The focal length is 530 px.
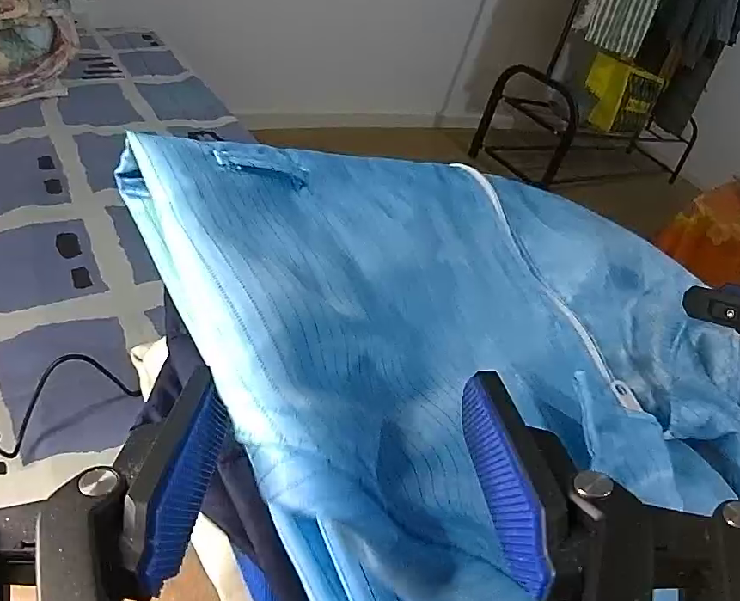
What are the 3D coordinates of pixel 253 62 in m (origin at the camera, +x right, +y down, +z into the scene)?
(-0.347, -0.711, 1.452)

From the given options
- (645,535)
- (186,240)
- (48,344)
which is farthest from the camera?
(48,344)

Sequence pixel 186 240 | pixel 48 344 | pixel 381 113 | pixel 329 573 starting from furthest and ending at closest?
pixel 381 113 → pixel 48 344 → pixel 186 240 → pixel 329 573

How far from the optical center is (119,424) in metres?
0.35

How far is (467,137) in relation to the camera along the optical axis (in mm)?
2146

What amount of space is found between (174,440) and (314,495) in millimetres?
36

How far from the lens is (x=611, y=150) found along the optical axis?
2.61 metres

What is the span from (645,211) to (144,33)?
2.04 m

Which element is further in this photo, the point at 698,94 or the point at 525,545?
the point at 698,94

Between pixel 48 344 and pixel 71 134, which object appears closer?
pixel 48 344

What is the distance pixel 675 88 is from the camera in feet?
6.70

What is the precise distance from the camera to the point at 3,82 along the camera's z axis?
0.59 metres

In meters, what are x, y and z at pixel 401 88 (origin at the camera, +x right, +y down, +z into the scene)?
(0.127, -0.794, 1.891)

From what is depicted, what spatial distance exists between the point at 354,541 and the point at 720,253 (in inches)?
66.49

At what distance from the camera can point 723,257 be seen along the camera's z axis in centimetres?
138.2

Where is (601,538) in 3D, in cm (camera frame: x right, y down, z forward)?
(3.5, 3.6, 6.9)

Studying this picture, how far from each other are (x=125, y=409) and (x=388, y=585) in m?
0.31

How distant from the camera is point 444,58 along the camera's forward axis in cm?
190.3

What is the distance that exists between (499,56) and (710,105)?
5.415 ft

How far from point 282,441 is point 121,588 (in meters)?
0.06

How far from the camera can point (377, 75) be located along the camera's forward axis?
1776mm

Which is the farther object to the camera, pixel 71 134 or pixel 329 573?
pixel 71 134

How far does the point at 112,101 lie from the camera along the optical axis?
714 mm
